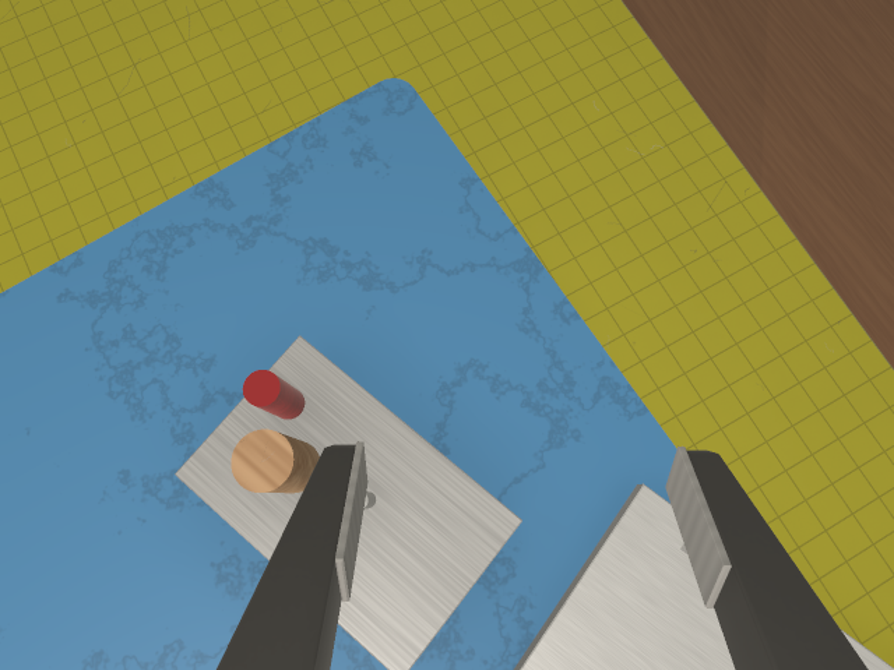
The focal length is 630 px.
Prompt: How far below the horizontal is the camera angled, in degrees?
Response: 76°

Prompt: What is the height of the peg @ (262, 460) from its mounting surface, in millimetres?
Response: 45 mm

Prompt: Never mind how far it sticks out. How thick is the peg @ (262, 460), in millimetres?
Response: 20 mm

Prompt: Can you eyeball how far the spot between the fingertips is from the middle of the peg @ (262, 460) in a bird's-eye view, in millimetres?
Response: 69 mm

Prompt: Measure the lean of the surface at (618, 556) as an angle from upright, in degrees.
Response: 90°

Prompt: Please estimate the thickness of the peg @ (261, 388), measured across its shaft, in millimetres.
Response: 13 mm

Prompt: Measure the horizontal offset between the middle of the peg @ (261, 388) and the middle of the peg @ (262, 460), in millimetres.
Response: 25 mm

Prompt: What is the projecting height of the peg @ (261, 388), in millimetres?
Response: 38 mm

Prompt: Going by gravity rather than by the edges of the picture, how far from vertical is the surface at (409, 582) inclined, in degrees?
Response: 90°

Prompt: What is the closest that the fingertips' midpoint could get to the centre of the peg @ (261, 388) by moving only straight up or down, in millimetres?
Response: 79 mm

